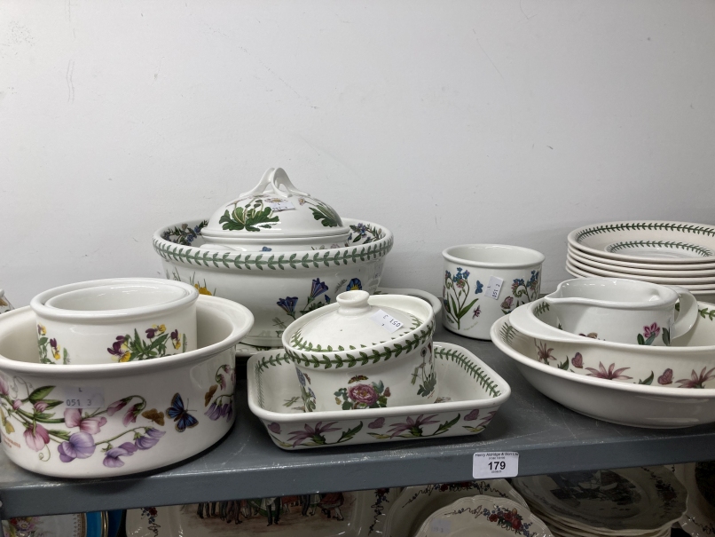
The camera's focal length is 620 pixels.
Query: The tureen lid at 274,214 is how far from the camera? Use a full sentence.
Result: The estimated depth of the tureen lid at 274,214 from the camera is 28 in.
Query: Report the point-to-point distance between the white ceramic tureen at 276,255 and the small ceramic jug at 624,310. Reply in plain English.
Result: Straight-line distance, the white ceramic tureen at 276,255 to the small ceramic jug at 624,310: 14 in.
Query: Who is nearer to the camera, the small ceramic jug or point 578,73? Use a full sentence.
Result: Of point 578,73 and the small ceramic jug, the one nearer the lens is the small ceramic jug.
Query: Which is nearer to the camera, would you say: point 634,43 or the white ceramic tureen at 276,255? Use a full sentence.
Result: Between the white ceramic tureen at 276,255 and point 634,43, the nearer to the camera turns out to be the white ceramic tureen at 276,255.
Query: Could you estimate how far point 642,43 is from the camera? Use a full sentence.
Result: From the viewpoint of this photo, point 642,43 is 38 in away.
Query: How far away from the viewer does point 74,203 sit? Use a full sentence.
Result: The depth of point 74,203 is 36 in.
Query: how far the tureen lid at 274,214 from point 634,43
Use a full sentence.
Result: In the real scene, the tureen lid at 274,214 and point 634,43 are separated by 26 in, point to point.
